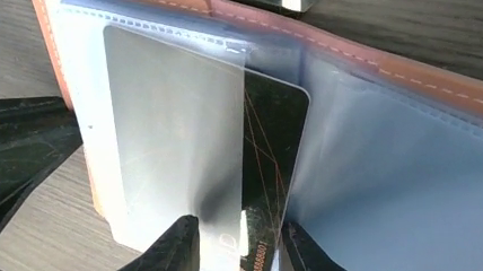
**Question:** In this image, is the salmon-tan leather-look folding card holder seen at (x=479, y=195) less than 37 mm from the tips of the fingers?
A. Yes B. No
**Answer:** B.

